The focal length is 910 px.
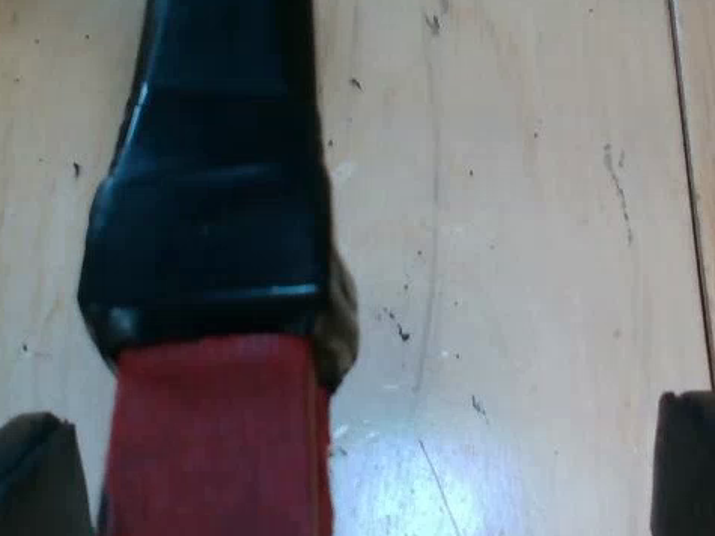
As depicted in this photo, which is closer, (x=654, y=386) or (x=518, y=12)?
(x=654, y=386)

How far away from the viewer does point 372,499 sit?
22.8 centimetres

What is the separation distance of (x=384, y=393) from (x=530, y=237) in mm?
60

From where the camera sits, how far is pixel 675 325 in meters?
0.24

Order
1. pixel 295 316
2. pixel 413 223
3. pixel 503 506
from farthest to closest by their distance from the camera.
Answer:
1. pixel 413 223
2. pixel 503 506
3. pixel 295 316

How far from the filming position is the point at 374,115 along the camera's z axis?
0.27m

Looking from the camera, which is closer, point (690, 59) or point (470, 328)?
point (470, 328)

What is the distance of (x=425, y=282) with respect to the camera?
9.77 inches

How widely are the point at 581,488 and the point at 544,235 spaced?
2.70 inches

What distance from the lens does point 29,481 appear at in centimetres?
10.1

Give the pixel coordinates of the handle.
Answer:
(225,143)

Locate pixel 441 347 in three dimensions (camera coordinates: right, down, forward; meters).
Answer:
(0.022, 0.021, 0.242)

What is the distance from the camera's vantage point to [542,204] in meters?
0.26

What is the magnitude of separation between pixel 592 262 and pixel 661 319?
0.92 inches

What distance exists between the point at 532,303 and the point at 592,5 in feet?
0.32

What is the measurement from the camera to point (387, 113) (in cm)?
26.7

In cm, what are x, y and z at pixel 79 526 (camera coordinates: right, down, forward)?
(-3.6, 3.3, 11.7)

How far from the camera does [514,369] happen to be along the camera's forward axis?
24.0 cm
